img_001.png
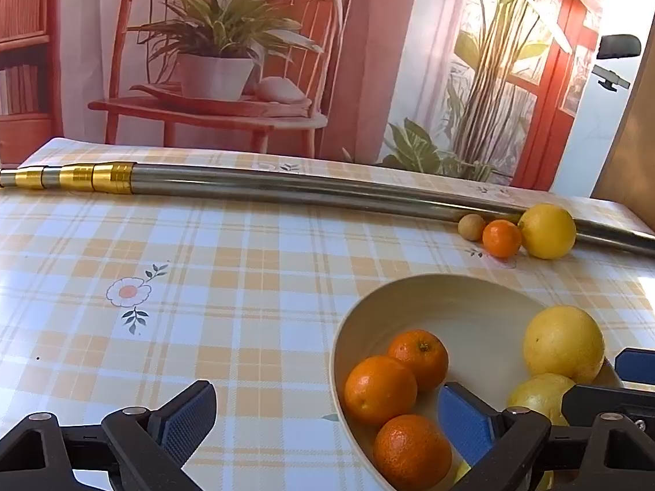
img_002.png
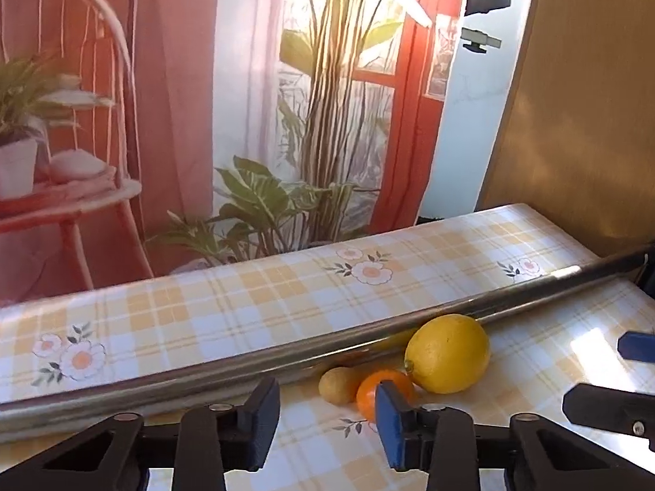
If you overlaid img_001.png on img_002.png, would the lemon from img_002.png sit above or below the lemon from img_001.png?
below
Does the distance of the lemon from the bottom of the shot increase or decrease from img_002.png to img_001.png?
increase
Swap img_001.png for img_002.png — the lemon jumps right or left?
left
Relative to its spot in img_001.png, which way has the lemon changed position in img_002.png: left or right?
left
